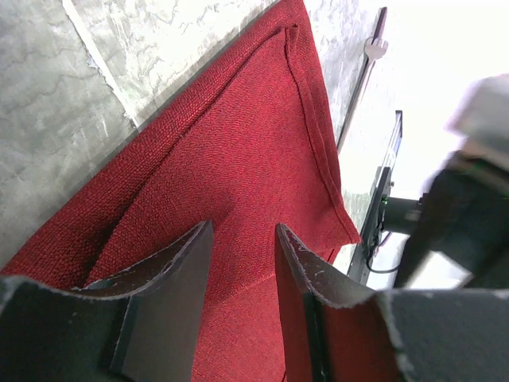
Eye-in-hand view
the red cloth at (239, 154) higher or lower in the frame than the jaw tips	Higher.
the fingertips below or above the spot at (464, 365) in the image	Above.
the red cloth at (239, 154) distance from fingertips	1.6 in.
